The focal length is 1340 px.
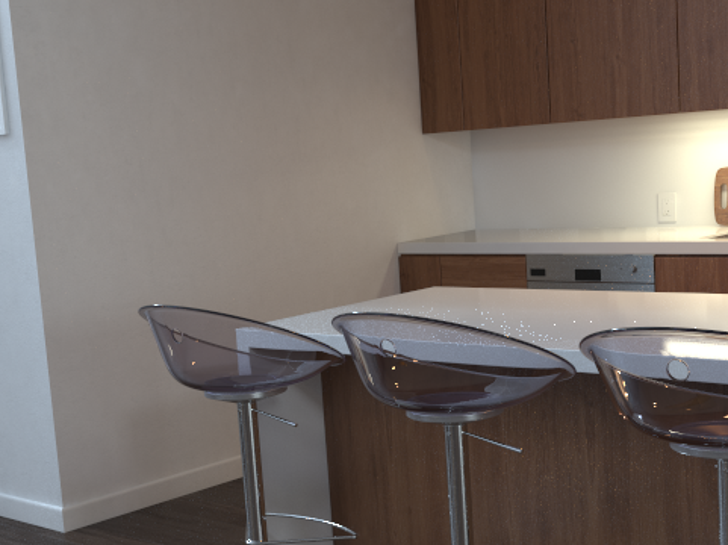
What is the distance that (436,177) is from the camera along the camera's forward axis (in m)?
6.51

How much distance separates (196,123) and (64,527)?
1.68m

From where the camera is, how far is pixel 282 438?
12.7 feet

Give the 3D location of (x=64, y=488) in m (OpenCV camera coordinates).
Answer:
(-1.12, 0.80, 4.89)

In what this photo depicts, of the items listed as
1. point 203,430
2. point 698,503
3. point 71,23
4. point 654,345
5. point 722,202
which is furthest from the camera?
point 722,202

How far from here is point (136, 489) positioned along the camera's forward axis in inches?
202

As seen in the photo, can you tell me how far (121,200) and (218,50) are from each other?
79 cm

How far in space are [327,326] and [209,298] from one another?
5.88 feet

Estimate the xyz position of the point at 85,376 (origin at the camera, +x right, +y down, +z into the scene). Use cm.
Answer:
(-104, 39, 496)

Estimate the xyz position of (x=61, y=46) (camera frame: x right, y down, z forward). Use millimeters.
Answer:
(-1103, -826, 4868)

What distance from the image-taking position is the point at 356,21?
19.9 feet

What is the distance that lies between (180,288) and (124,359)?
39cm

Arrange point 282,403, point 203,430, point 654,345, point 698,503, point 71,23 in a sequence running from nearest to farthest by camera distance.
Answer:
point 654,345 < point 698,503 < point 282,403 < point 71,23 < point 203,430

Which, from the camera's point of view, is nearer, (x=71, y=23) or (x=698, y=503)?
(x=698, y=503)

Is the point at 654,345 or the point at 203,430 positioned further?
the point at 203,430

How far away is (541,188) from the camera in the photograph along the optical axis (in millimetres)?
6460

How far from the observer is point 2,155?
191 inches

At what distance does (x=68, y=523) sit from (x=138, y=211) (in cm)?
122

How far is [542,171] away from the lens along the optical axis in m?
6.45

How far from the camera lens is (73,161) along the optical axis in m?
4.91

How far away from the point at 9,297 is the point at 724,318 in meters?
2.70

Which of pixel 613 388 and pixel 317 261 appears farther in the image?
pixel 317 261

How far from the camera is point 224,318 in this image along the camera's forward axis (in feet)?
10.1
